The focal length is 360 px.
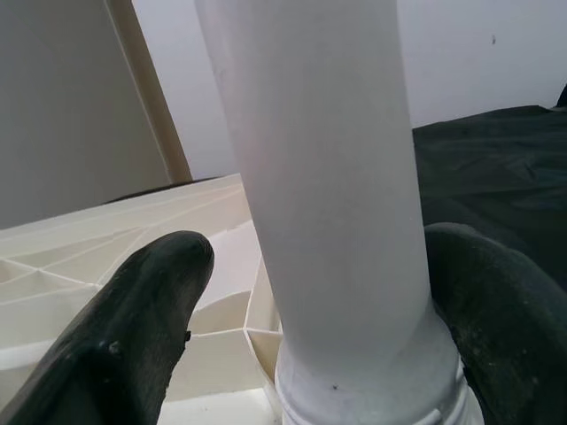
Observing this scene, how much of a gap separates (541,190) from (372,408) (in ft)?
0.901

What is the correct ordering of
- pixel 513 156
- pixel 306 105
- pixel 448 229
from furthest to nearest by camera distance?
pixel 513 156 → pixel 448 229 → pixel 306 105

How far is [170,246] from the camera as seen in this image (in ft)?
0.280

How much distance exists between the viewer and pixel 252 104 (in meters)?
0.061

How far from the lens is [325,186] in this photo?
6.1 cm

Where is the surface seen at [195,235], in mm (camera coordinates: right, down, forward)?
(-25, 8, 99)

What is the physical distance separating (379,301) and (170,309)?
4.2 centimetres

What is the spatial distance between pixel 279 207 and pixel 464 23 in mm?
531

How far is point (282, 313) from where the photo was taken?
0.259 feet

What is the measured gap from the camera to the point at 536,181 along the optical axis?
0.290m

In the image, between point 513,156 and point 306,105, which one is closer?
point 306,105

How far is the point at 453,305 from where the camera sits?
0.076 metres

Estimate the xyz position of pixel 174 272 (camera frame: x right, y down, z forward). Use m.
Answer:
(-0.024, 0.014, 0.077)

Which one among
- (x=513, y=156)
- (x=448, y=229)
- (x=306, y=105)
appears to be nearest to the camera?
(x=306, y=105)

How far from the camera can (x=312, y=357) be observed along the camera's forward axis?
7.7 cm

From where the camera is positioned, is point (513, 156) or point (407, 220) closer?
point (407, 220)

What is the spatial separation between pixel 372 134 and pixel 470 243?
1.46 inches

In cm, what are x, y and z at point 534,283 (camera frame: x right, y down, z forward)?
(4.6, 1.4, 6.5)

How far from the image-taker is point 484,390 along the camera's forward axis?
2.73 inches

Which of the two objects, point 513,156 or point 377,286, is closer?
point 377,286

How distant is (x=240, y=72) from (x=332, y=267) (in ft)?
0.125

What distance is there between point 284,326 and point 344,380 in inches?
0.66

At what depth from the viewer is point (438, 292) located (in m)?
0.080
